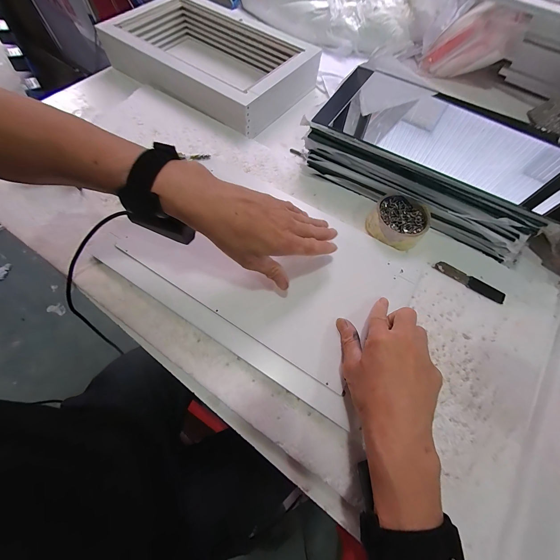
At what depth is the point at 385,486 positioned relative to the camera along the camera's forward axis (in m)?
0.201

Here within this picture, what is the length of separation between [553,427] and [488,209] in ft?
0.919

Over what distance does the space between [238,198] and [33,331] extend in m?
1.463

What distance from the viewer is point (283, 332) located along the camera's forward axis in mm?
325

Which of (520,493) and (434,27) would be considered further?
(434,27)

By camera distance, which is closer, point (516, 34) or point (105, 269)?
point (105, 269)

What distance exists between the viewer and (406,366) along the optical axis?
0.808ft

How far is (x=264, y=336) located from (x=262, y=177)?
0.966 feet

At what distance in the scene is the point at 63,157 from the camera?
21.4cm

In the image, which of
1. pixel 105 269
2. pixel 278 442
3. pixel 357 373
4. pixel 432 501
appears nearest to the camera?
pixel 432 501

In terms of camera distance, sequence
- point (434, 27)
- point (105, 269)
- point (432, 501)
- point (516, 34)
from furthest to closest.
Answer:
1. point (434, 27)
2. point (516, 34)
3. point (105, 269)
4. point (432, 501)

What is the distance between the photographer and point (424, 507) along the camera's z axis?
0.192 metres

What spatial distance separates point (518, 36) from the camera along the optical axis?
1.830ft

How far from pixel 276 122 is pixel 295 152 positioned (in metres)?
0.108

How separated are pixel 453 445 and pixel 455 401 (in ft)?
0.159

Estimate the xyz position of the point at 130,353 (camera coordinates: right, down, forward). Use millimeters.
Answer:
(-319, 158, 539)

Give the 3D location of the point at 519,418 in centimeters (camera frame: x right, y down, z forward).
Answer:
(28.8, 16.7, 30.3)

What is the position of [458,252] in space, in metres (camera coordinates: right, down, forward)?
(0.284, -0.044, 0.401)

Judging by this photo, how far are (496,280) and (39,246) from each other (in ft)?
2.302

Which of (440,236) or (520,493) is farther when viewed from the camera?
(440,236)

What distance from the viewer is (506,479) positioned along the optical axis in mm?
280

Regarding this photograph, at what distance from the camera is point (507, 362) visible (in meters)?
0.331

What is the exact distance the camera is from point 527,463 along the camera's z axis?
0.933 feet
